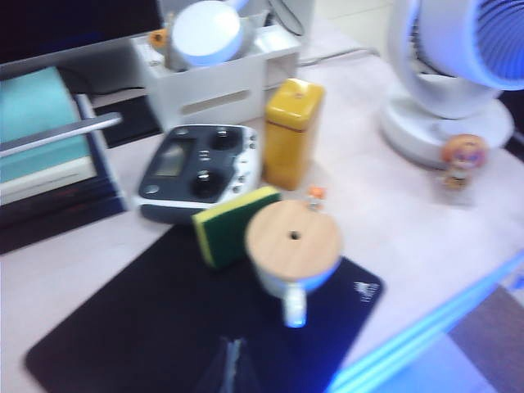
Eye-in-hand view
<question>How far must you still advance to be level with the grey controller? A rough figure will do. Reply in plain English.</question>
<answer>The fingertips would draw level with the grey controller after a forward move of 393 millimetres.</answer>
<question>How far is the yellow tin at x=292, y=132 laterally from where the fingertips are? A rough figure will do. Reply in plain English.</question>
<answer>The horizontal offset in the image from the tool tip to the yellow tin is 36 millimetres right.</answer>
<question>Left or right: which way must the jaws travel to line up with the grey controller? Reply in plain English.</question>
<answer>To grasp the grey controller, the jaws have to slide left.</answer>
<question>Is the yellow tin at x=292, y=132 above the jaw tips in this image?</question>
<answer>Yes.</answer>
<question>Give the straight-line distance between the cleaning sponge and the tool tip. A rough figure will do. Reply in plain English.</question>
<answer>The gap between the jaw tips and the cleaning sponge is about 345 millimetres.</answer>
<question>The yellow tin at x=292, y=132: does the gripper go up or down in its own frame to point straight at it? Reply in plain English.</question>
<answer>To aim directly at the yellow tin at x=292, y=132, the end effector must shift, in its own frame, down.</answer>
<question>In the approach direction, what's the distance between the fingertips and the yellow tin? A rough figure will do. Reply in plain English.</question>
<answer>To be level with the yellow tin, the gripper must still advance 389 millimetres.</answer>
